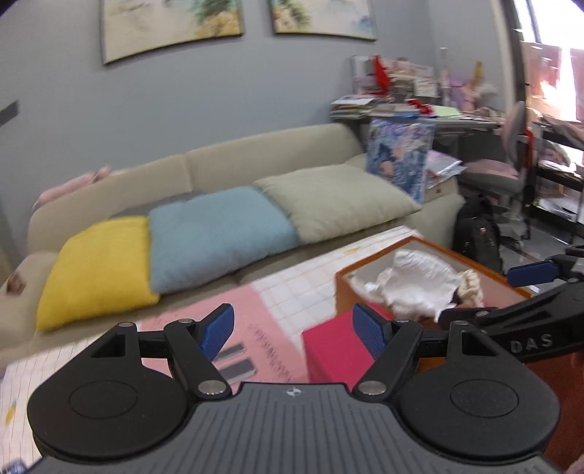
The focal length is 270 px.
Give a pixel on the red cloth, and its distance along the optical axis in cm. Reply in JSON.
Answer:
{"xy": [328, 346], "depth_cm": 31.7}

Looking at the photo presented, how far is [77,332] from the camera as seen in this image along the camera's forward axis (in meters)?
0.530

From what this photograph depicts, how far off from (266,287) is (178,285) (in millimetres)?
221

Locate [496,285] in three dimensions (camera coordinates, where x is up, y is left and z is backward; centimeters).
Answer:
(-7.2, -35.2, -37.5)

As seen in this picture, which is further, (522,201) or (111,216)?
(522,201)

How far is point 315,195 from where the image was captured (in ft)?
2.677

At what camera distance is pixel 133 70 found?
3.399 feet

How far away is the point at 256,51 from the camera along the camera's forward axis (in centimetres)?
127.4

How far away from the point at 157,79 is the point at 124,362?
1.541m

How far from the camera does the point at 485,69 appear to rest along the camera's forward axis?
1.421 meters

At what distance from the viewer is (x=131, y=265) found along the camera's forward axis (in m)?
0.622

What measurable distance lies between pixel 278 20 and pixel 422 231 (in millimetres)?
1421

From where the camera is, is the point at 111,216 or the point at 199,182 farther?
the point at 199,182

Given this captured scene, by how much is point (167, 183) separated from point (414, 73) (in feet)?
5.760

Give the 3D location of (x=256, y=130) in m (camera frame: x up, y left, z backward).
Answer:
(0.648, 0.211, -1.455)

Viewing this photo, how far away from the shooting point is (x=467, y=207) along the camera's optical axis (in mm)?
987

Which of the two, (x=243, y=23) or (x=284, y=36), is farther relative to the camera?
(x=284, y=36)

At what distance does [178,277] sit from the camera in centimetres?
62.2
